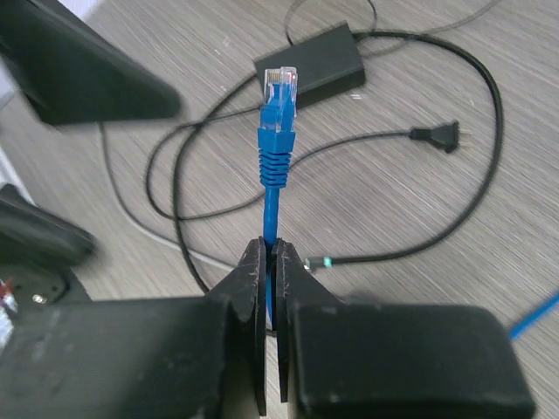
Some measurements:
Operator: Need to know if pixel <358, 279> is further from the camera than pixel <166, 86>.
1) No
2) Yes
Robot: 2
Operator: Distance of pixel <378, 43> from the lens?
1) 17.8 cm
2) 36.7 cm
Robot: 2
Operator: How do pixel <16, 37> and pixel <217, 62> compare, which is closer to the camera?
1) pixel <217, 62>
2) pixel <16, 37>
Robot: 2
